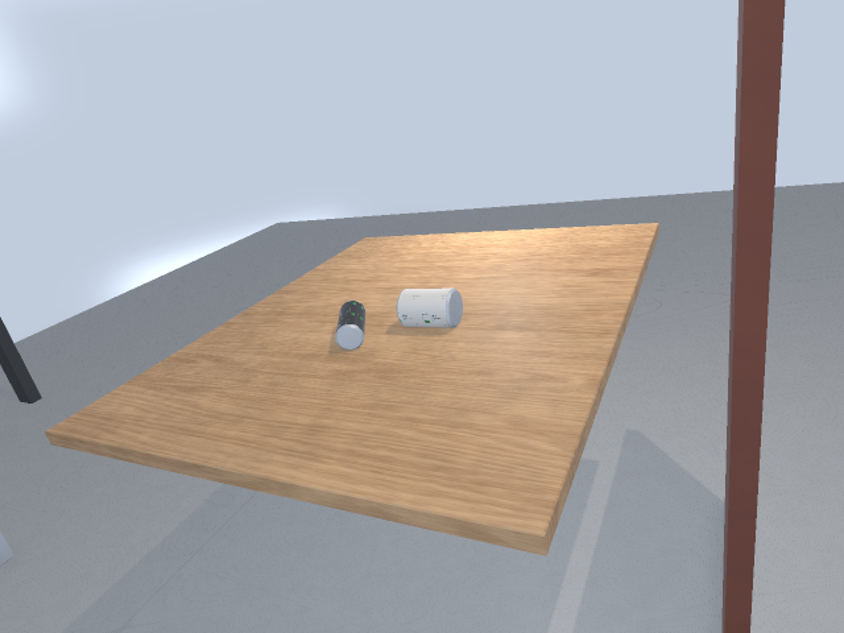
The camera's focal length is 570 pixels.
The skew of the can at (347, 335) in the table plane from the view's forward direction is 0 degrees.
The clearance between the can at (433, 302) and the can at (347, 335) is 6.7 centimeters.
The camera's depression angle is 22 degrees.
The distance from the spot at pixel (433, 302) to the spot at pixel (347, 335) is 17.0 centimeters.
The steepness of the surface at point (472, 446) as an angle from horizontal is 0 degrees.
